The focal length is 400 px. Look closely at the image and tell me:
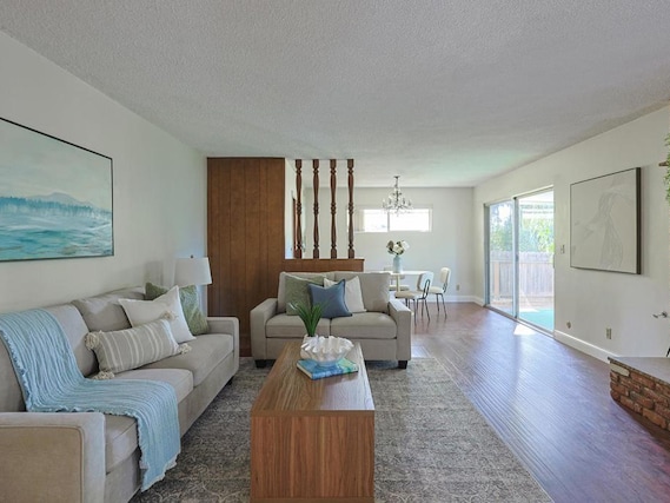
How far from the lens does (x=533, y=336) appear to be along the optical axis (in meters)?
5.31

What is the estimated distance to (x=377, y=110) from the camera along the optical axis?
340cm

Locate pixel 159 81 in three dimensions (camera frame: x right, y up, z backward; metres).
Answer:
(-1.24, 1.20, -2.84)

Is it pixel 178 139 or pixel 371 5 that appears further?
pixel 178 139

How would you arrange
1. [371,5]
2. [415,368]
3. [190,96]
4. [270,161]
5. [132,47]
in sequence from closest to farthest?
[371,5] → [132,47] → [190,96] → [415,368] → [270,161]

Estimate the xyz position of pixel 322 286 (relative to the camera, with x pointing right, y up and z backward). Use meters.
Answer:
(-0.14, -0.39, -4.40)

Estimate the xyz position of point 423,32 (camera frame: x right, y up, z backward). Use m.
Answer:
(0.48, 1.19, -2.15)

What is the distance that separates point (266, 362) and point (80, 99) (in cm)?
278

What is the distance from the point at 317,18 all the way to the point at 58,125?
1.84 m

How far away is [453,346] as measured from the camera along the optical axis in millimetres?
4805

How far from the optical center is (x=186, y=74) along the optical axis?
2716mm

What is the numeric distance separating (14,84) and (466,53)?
262cm

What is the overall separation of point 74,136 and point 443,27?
2.50 metres

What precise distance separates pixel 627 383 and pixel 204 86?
386cm

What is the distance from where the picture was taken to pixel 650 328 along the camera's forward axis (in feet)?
11.6

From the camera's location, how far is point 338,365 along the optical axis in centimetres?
249

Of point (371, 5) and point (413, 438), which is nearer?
point (371, 5)

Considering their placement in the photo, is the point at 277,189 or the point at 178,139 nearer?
the point at 178,139

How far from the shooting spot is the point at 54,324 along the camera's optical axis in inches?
85.1

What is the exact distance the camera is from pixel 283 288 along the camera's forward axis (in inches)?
179

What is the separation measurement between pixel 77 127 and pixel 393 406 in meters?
3.06

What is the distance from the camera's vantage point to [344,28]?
6.98 feet

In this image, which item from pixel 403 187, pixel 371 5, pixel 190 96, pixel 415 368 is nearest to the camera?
pixel 371 5
